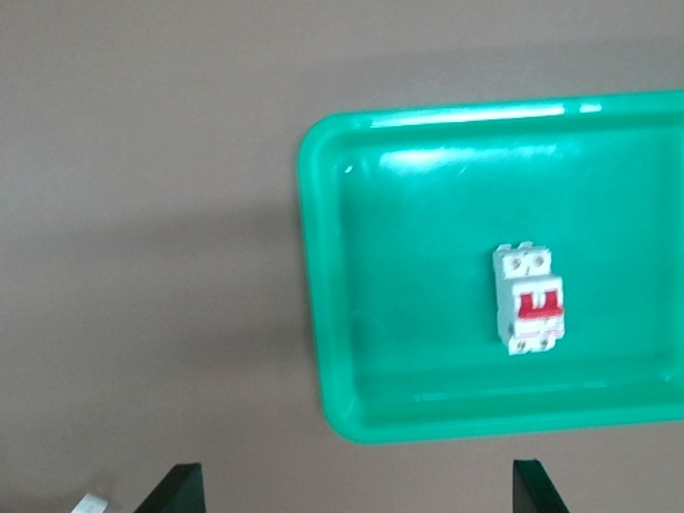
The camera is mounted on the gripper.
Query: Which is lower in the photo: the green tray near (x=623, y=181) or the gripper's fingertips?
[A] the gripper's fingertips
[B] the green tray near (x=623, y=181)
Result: [A]
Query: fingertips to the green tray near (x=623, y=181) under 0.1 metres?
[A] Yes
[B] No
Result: [B]
